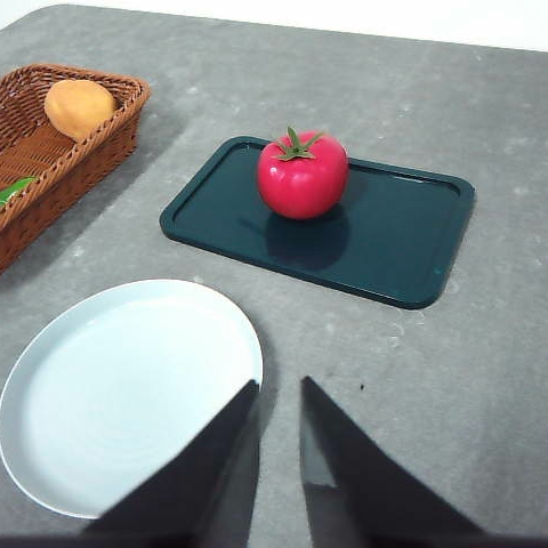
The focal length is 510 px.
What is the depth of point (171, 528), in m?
0.07
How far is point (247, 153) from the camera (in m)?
0.56
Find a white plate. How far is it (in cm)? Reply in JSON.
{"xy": [117, 385], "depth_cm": 37.6}
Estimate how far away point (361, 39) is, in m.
0.71
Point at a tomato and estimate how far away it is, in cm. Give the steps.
Location: (303, 168)
Edge pixels: (256, 168), (346, 180)
Apparent size = sqrt((346 - 256)^2 + (180 - 168)^2) = 91 px
Actual size: about 7.8 cm
Distance = focal length * actual size / apparent size = 510 * 7.8 / 91 = 43.7 cm
